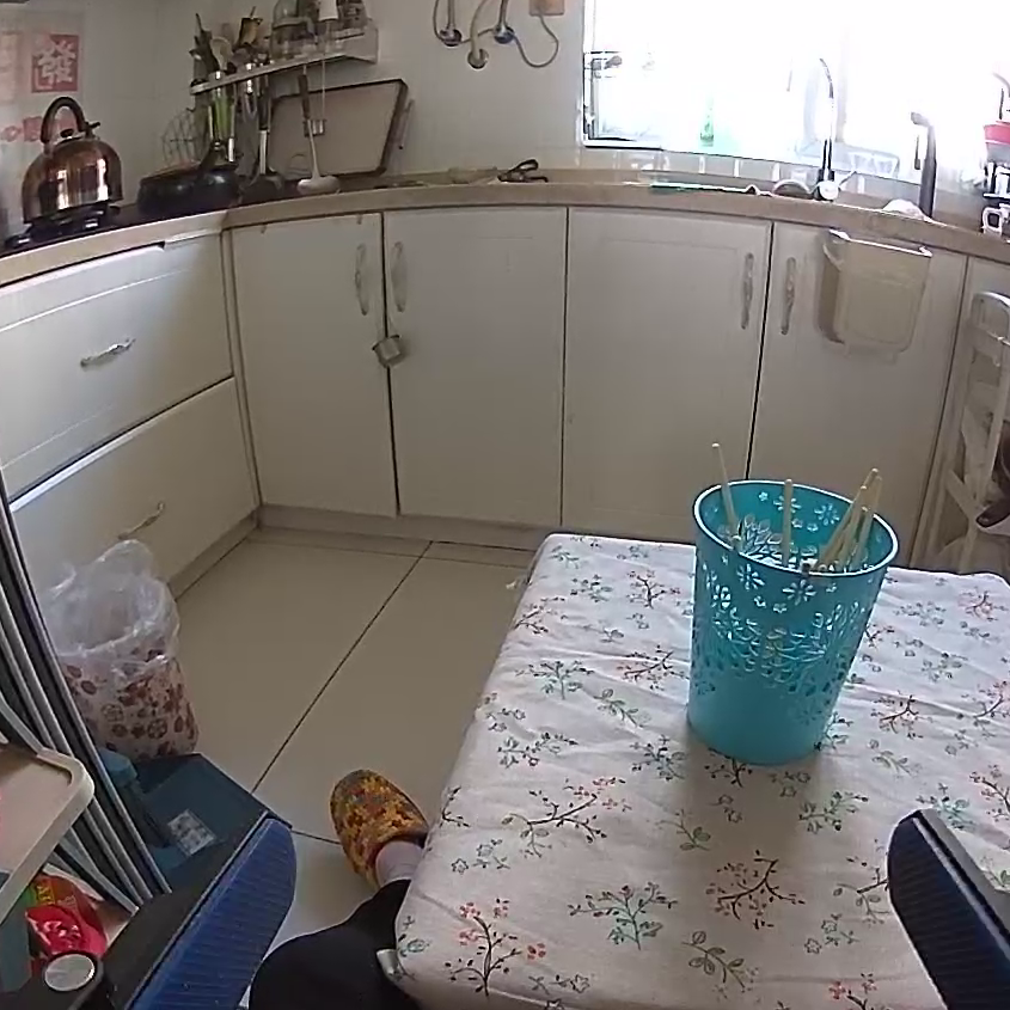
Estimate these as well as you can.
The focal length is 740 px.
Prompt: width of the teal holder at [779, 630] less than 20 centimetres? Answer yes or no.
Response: Yes

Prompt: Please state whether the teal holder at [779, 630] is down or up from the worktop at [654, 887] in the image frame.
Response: Up

